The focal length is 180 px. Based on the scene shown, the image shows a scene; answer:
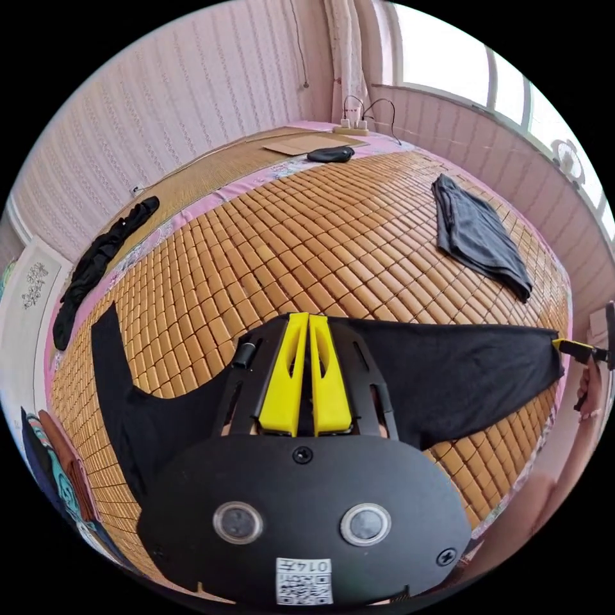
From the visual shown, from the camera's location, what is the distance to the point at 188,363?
250 mm

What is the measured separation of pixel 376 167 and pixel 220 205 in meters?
0.54

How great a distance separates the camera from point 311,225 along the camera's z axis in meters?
0.36

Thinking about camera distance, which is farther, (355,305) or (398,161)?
(398,161)

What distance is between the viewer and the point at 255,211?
0.40 meters

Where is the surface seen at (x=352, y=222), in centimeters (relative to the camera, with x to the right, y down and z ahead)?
(9.2, -19.6, 35.4)

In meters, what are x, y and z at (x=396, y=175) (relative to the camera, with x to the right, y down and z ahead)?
(0.292, -0.467, 0.458)

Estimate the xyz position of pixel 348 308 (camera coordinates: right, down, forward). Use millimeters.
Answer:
(60, -8, 270)

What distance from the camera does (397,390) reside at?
205 millimetres

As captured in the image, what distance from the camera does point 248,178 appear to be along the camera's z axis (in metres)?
0.52

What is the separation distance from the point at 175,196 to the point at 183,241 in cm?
46.3

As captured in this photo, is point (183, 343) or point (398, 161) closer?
point (183, 343)

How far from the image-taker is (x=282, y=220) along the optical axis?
1.229ft

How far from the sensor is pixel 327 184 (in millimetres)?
440

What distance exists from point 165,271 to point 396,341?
510 millimetres

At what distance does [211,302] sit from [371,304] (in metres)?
0.27

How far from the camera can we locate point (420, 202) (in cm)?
37.9

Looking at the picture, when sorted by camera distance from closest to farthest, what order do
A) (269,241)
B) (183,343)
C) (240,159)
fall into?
(183,343), (269,241), (240,159)

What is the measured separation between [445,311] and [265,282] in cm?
31.2

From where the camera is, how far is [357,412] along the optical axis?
0.06 metres

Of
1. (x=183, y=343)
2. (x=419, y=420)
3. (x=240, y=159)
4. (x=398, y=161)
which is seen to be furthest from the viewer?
(x=240, y=159)

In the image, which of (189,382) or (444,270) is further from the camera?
(444,270)

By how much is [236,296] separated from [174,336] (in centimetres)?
14.0
